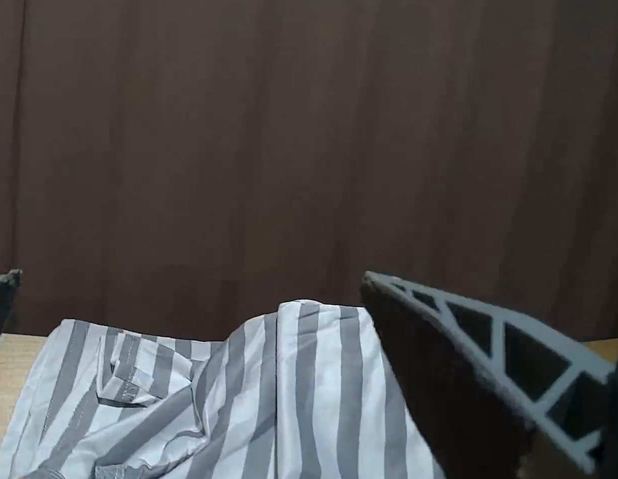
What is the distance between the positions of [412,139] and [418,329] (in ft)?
3.089

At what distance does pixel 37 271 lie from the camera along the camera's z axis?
0.890 metres

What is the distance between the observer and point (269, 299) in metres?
1.055

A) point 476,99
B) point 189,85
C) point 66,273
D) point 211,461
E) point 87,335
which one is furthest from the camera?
point 476,99

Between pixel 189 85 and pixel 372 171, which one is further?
pixel 372 171

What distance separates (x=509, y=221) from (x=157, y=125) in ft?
2.569

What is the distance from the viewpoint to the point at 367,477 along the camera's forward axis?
0.344 m

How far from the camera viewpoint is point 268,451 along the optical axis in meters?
0.304

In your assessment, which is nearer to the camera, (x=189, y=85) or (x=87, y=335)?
(x=87, y=335)

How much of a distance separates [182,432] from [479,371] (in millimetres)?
299

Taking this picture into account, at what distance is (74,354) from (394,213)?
0.778 meters

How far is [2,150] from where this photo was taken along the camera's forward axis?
30.64 inches

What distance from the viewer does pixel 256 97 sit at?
880 mm

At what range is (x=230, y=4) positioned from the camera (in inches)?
31.59

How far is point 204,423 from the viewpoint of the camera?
0.339 m

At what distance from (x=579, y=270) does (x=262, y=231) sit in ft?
2.591

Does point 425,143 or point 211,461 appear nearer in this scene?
point 211,461

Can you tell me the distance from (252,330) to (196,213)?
602 millimetres

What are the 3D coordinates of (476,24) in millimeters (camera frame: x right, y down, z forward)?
(336, -406, 941)

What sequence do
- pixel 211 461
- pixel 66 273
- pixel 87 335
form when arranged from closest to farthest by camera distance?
pixel 211 461 → pixel 87 335 → pixel 66 273

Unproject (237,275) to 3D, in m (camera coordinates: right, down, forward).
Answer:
(-0.138, 0.078, 1.012)

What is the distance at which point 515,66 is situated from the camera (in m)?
0.998

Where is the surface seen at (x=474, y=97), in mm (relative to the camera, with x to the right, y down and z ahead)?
(337, -274, 998)
